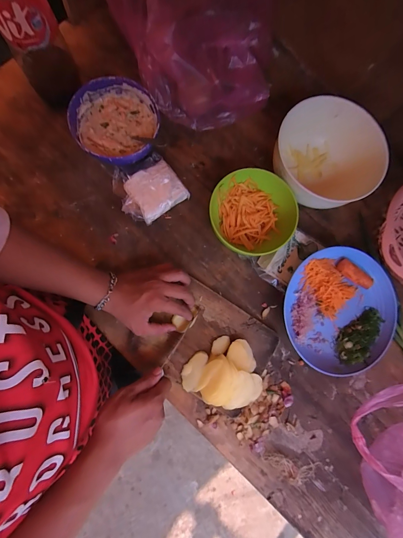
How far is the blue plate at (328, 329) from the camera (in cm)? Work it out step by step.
Opposite edges: (340, 246), (340, 377)
Real size ≈ 23.3 cm
Size in the image = 377 - 246 = 131 px
Focal length ≈ 280 px
Depth = focal length × real size / size in the image = 280 × 23.3 / 131 = 49.8 cm
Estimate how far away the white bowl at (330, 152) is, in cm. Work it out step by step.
Opposite edges: (273, 153), (389, 153)
Real size ≈ 21.8 cm
Size in the image = 389 - 273 = 116 px
Depth = focal length × real size / size in the image = 280 × 21.8 / 116 = 52.6 cm
